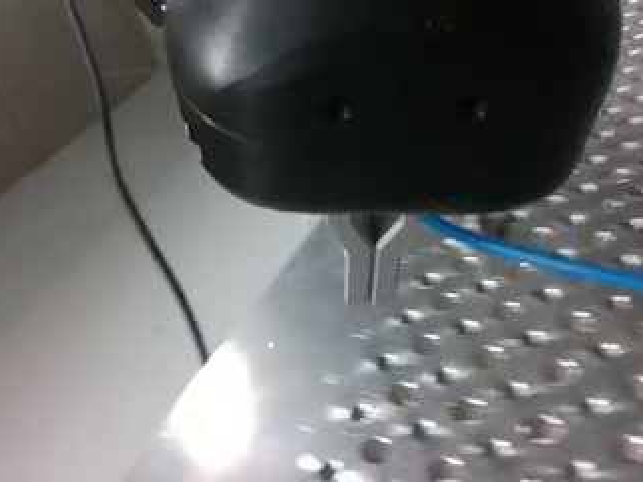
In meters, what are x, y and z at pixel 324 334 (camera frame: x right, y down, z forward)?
(0.001, 0.032, 0.210)

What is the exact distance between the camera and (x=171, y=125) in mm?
2338

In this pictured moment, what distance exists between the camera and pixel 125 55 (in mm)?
2615

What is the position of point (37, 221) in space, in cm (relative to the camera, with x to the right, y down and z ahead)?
(-93.3, -6.2, 202.3)

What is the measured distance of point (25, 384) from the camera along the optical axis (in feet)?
4.49

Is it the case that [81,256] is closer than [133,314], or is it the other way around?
[133,314]

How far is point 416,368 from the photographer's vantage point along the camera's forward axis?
0.19 meters

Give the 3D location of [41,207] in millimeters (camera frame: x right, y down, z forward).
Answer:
(-957, -113, 2105)

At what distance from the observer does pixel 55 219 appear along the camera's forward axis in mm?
1993

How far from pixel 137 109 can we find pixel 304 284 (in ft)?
8.35

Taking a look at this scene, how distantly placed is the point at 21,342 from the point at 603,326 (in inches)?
61.89

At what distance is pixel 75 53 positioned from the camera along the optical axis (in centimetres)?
247.7

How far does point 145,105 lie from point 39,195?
636 millimetres

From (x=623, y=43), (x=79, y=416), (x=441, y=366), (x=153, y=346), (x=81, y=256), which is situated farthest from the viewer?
(x=81, y=256)

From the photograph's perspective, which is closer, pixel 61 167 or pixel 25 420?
pixel 25 420

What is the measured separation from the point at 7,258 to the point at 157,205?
0.50 metres

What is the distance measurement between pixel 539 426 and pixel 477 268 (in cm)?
6.8

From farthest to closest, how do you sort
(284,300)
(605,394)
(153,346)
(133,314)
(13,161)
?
(13,161), (133,314), (153,346), (284,300), (605,394)

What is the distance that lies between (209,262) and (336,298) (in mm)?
1320

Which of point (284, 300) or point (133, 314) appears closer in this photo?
point (284, 300)

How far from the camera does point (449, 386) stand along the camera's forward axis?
177 mm

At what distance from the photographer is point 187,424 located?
195 millimetres

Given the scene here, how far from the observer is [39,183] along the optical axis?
2290 millimetres
